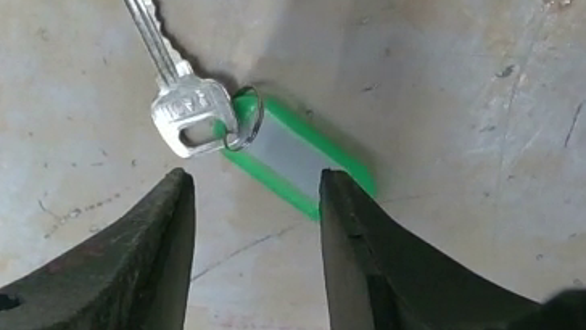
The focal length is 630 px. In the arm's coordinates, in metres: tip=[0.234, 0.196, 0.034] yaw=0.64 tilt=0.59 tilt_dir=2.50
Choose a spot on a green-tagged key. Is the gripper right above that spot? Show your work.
Green-tagged key: at (288, 153)
Where the gripper would land: (277, 143)
Gap right in the image ≈ 0.003 m
Gap up in the image ≈ -0.003 m
Image right, in the arm's axes = (cos(yaw), sin(yaw)) = (cos(0.64), sin(0.64)) = (0.802, 0.597)
Image up, in the arm's axes = (-sin(yaw), cos(yaw)) = (-0.597, 0.802)
Move = gap right × image right + gap up × image up = 0.003 × (0.802, 0.597) + (-0.003) × (-0.597, 0.802) = (0.004, -0.001) m
Target = tip + move = (0.234, 0.196) + (0.004, -0.001) = (0.238, 0.195) m
Distance to move = √(0.004² + (-0.001)²) = 0.004 m
Lined up (within 0.02 m)? 0.004 < 0.02, so yes
